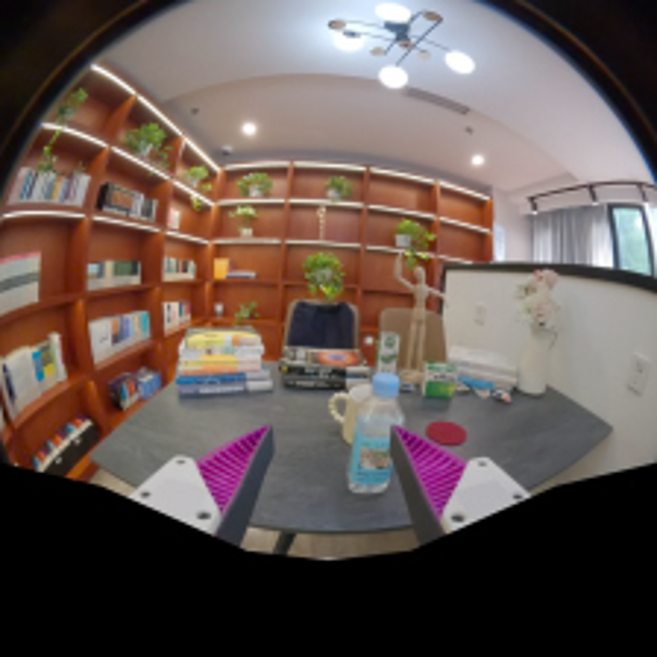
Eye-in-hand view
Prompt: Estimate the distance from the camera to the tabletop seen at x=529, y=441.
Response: Estimated at 0.36 m.

